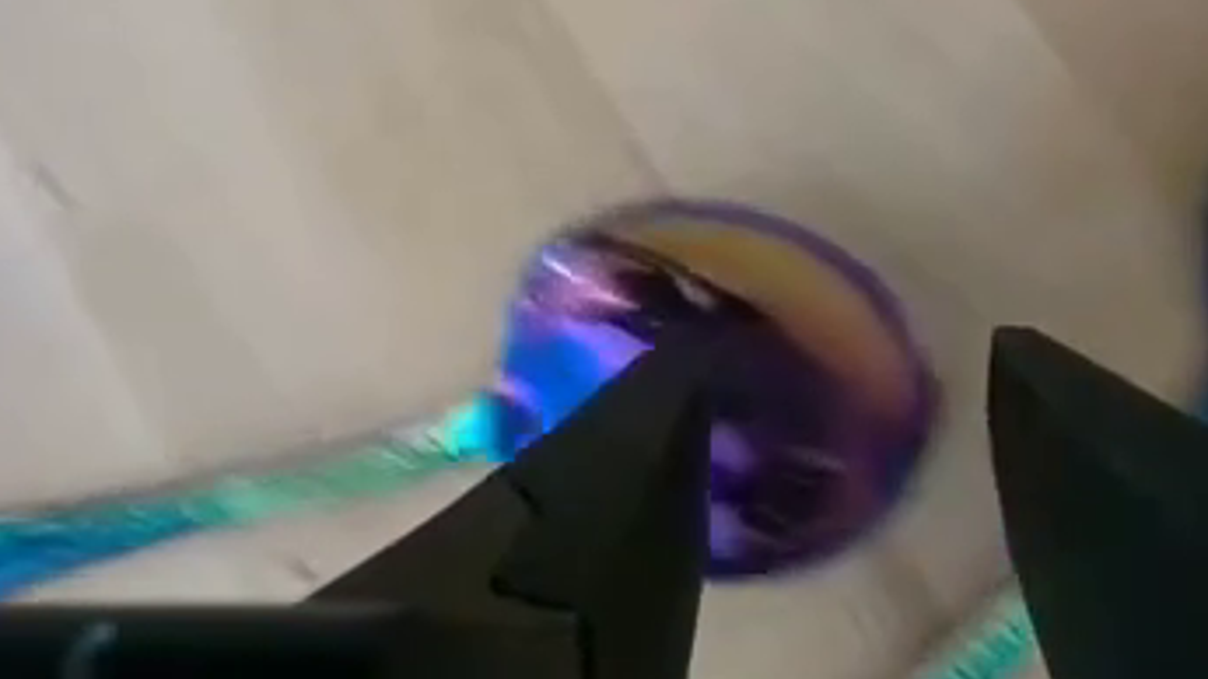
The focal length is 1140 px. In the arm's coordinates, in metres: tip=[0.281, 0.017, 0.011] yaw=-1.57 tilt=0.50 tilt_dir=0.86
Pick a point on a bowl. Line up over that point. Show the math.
Bowl: pixel (740, 372)
Going straight down, the gripper lands at: (922, 331)
Gap right in the picture ≈ -0.014 m
Gap up in the picture ≈ -0.002 m
Picture right, in the arm's axes = (cos(yaw), sin(yaw)) = (cos(-1.57), sin(-1.57)) = (0.001, -1.000)
Picture up, in the arm's axes = (-sin(yaw), cos(yaw)) = (1.000, 0.001)
Move = gap right · picture right + gap up · picture up = -0.014 · (0.001, -1.000) + (-0.002) · (1.000, 0.001) = (-0.002, 0.014) m
Goal = tip + move = (0.281, 0.017) + (-0.002, 0.014) = (0.279, 0.031) m
Distance to move = √((-0.002)² + 0.014²) = 0.014 m
Lined up before moving (within 0.02 m)? 0.014 < 0.02, so yes
